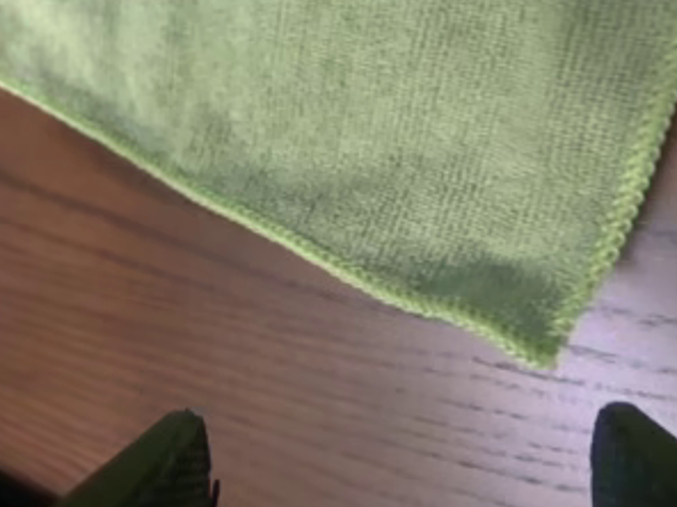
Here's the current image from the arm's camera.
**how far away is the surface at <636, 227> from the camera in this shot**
About 14.7 centimetres from the camera.

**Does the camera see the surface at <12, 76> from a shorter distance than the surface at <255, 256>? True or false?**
false

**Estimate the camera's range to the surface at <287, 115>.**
Approximately 19.1 centimetres.

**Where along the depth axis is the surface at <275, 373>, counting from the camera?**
22.1 centimetres or so.

